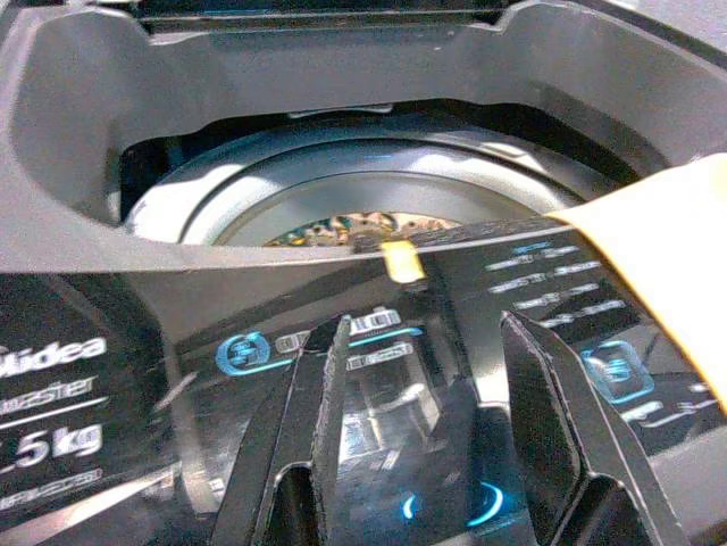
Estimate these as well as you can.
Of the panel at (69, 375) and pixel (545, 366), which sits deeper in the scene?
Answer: the panel at (69, 375)
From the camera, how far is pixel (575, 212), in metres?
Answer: approx. 0.173 m
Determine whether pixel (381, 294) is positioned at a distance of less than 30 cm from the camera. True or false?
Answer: true
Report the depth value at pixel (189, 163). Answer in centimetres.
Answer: approx. 41.1 cm
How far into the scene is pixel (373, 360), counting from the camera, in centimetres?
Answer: approx. 12.4 cm
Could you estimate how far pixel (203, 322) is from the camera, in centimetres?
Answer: approx. 12.2 cm
